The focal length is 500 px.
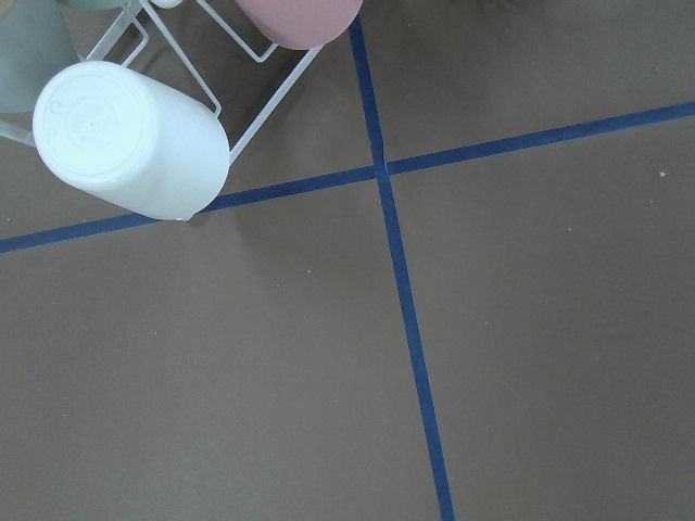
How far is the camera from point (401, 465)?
378 mm

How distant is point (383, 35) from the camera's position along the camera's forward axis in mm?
372

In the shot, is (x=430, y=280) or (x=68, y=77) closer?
(x=68, y=77)

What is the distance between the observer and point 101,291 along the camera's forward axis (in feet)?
1.272

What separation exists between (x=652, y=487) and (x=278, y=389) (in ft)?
0.935

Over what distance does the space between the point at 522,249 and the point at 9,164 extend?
0.397 metres

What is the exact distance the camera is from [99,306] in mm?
388

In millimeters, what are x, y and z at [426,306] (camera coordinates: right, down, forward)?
(58, 33, 374)

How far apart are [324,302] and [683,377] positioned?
26.8 centimetres

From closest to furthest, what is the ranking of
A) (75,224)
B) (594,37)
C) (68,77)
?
(68,77), (594,37), (75,224)

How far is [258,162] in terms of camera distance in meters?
0.379

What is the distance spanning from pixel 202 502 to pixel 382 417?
15.4 cm

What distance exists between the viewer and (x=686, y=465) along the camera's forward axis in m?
0.366

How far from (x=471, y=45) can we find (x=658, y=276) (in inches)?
8.50

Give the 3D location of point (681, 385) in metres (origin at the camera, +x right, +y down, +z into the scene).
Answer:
(0.243, 0.090, 0.365)

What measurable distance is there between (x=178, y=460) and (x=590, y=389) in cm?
31.4

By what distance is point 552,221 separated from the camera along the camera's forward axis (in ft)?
1.206

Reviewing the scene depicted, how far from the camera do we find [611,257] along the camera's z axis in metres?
0.366

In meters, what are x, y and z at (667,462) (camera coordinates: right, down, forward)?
(0.234, 0.147, 0.367)

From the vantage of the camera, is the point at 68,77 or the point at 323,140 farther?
the point at 323,140

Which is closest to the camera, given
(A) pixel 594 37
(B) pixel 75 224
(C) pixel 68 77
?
(C) pixel 68 77

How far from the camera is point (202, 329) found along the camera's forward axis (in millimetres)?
384
